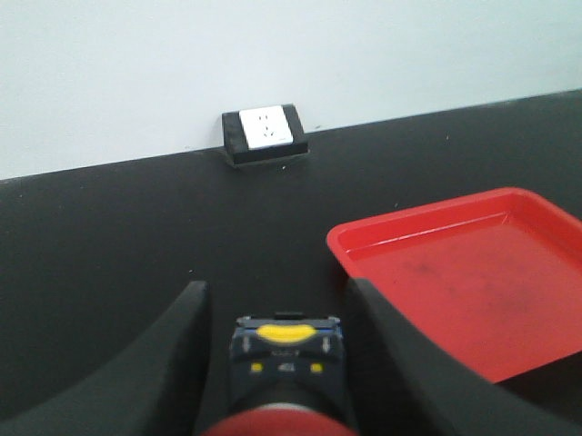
What's the distance to the spot at x=539, y=155 from the camera position, in millimetres? No need to be exact.
about 836 mm

Find which of the spot at x=346, y=282 and the spot at x=200, y=292 lies farther from the camera.
the spot at x=346, y=282

Check if the spot at x=200, y=146 is closer to camera than the spot at x=93, y=16. Return a boolean.
false

Could you figure out which of the spot at x=122, y=218 and the spot at x=174, y=282 is farther away?
the spot at x=122, y=218

What's the spatial distance between the spot at x=122, y=218 and the spot at x=200, y=292, in millimetres? No need to be exact.
about 625 mm

